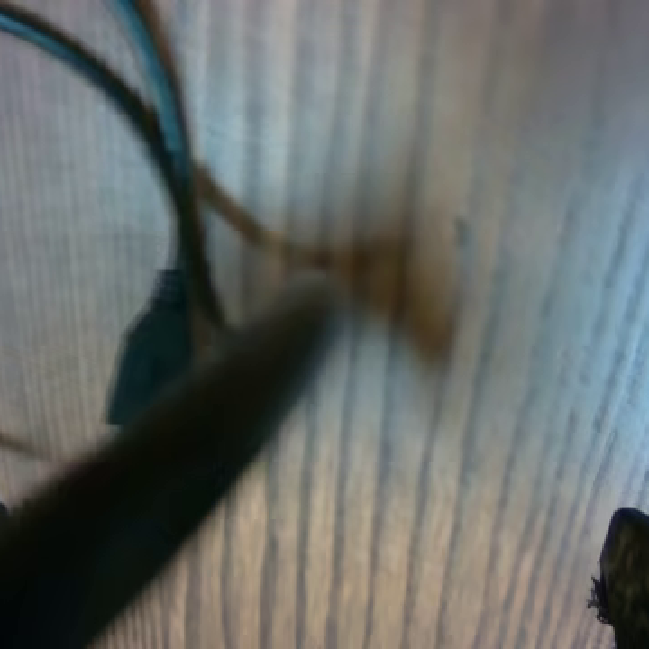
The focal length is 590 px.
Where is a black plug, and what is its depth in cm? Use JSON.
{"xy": [155, 357], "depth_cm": 14.4}
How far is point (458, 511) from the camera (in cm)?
14.9
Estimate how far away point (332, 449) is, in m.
0.15
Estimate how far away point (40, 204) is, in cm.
13.4
